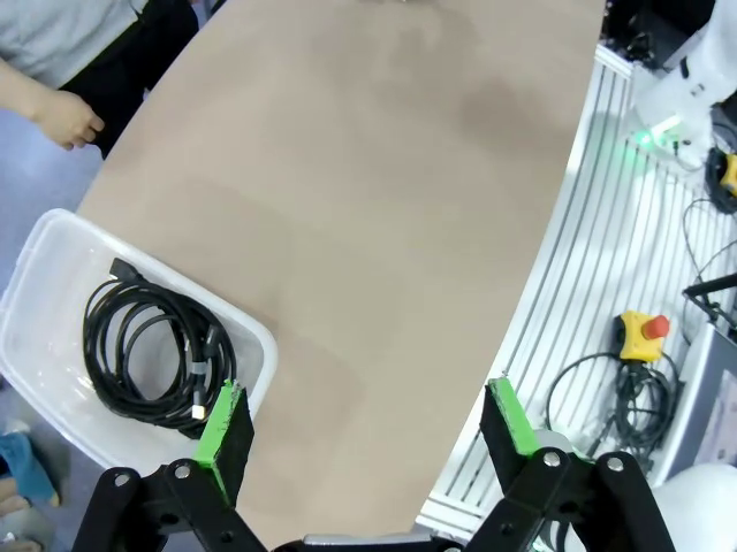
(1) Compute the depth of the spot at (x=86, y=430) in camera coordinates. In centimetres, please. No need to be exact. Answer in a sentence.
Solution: The spot at (x=86, y=430) has a depth from the camera of 36 centimetres.
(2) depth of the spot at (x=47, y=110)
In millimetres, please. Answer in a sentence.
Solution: In this image, the depth of the spot at (x=47, y=110) is roughly 480 millimetres.
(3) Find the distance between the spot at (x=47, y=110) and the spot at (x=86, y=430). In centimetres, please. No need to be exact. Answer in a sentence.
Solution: The actual distance between the spot at (x=47, y=110) and the spot at (x=86, y=430) is close to 49 centimetres.
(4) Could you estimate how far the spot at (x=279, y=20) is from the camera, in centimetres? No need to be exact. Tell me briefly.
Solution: The depth of the spot at (x=279, y=20) is 55 centimetres.
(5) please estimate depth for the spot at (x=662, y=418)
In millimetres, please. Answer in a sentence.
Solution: The distance between the lens and the spot at (x=662, y=418) is 608 millimetres.
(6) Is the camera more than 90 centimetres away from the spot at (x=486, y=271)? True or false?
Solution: False
